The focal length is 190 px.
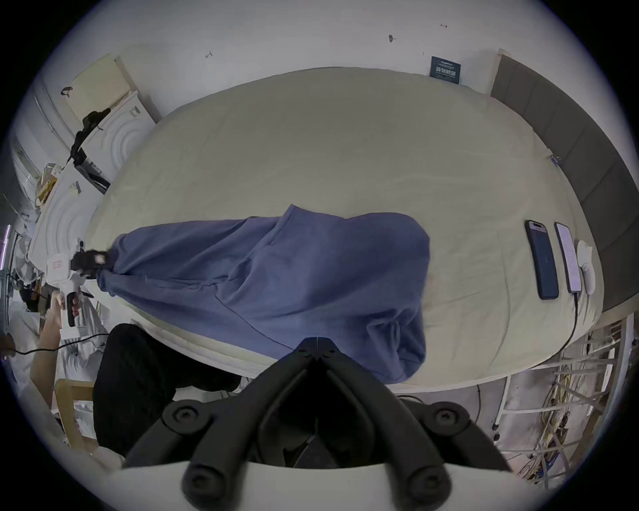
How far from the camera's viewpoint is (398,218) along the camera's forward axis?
23.5 centimetres

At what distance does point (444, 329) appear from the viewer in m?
0.18

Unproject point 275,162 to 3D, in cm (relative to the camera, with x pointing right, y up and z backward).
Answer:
(-8.0, 17.1, -31.1)

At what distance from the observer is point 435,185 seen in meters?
0.25

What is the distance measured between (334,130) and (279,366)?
400mm

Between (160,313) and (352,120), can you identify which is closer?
(160,313)

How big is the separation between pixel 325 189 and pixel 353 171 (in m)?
0.06

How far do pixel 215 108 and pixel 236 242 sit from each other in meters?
0.70

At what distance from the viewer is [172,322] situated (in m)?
0.25

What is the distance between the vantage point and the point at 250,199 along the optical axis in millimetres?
286

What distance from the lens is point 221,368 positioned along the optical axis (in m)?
0.24

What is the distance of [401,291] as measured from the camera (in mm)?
196

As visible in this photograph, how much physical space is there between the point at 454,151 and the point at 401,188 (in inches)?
7.18

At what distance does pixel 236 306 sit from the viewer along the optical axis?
0.23 m

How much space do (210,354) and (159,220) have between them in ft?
0.98

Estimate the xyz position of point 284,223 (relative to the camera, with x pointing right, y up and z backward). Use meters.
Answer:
(-0.048, 0.045, -0.252)

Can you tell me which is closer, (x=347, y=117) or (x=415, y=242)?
(x=415, y=242)

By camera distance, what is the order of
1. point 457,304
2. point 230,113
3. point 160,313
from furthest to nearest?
point 230,113 → point 160,313 → point 457,304

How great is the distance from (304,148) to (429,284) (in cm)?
30.7

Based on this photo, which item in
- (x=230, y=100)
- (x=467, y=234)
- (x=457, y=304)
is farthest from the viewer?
(x=230, y=100)

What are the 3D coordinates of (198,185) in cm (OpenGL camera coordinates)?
(-25.1, 14.7, -32.3)

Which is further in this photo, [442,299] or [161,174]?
[161,174]

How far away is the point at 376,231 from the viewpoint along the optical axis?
9.06 inches
